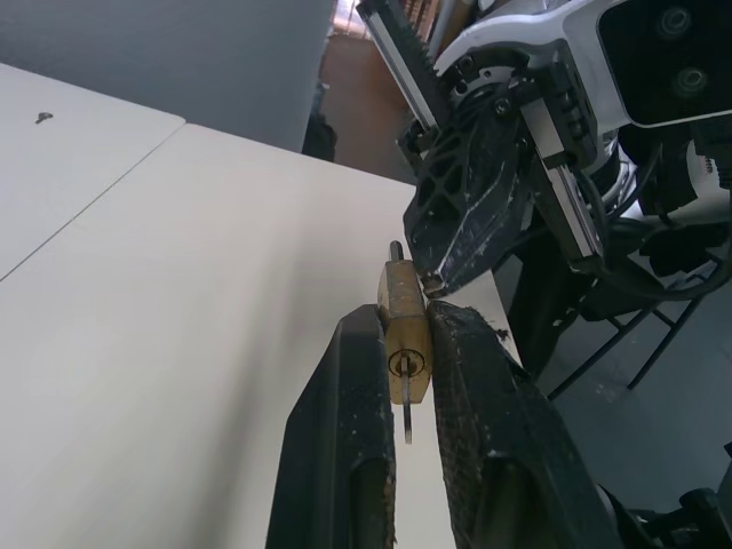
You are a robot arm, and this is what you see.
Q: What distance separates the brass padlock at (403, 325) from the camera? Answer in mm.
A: 94 millimeters
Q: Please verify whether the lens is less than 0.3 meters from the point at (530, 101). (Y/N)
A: Y
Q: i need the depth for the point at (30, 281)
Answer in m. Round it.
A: 0.28 meters
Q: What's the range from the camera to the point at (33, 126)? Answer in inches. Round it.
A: 17 inches
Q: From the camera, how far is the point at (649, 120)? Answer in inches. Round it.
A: 5 inches
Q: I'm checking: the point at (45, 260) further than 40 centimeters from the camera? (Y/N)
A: N
